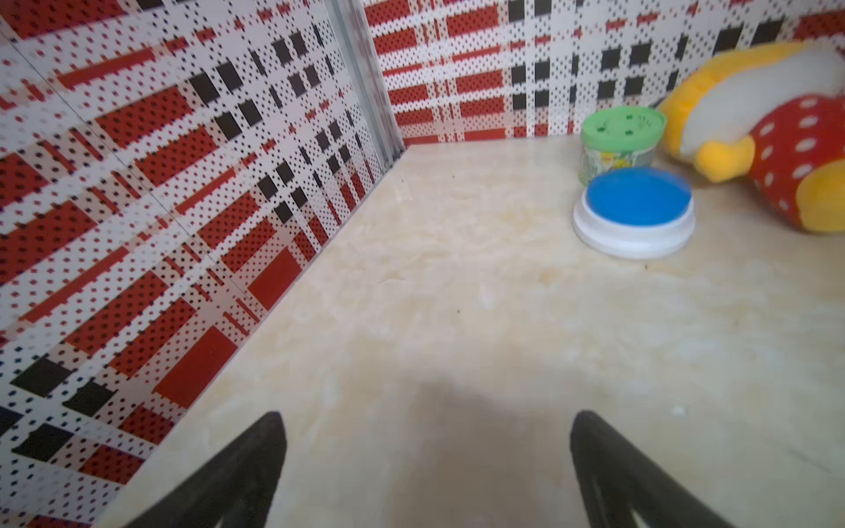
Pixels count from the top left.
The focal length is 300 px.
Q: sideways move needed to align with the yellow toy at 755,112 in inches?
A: right by 10.2 in
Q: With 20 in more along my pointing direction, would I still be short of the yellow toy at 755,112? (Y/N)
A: N
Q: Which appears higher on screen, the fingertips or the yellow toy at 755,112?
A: the yellow toy at 755,112
